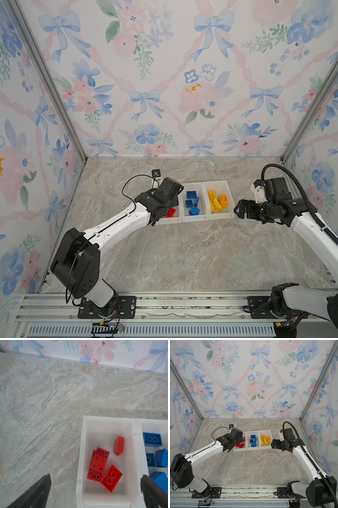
wrist-cam fingertip alignment to the boxy white plastic containers near <108, 419>: 3.2 cm right / 0.5 cm up
the boxy white plastic containers near <108, 419> distance along gripper axis: 13.5 cm
